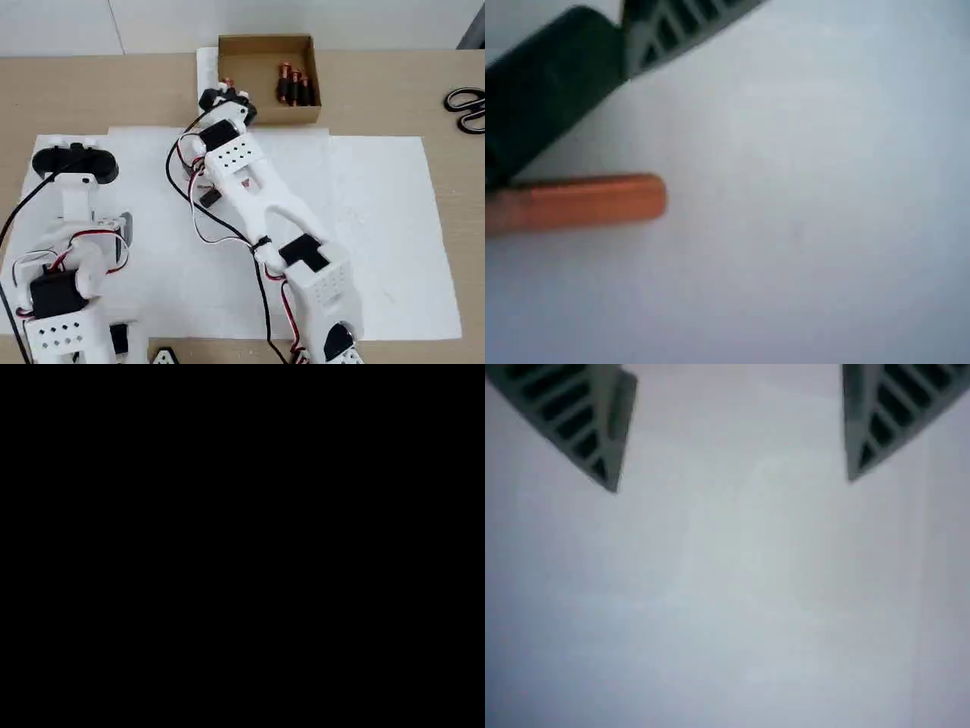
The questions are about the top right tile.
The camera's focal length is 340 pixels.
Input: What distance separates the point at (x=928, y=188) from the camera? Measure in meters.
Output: about 0.163 m
